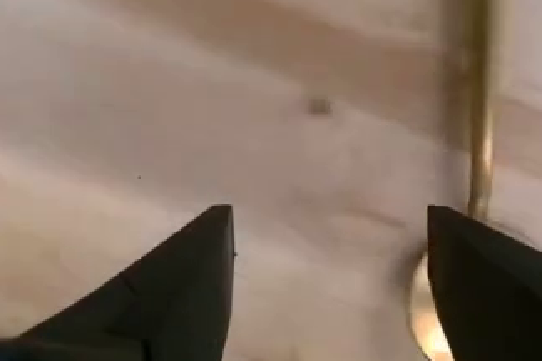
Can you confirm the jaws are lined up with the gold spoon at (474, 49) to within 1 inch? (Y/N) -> N
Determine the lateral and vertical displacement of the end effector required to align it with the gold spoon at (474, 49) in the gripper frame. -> right 3.1 centimetres, then up 3.1 centimetres
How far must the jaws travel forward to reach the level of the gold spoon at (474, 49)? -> 2.2 centimetres
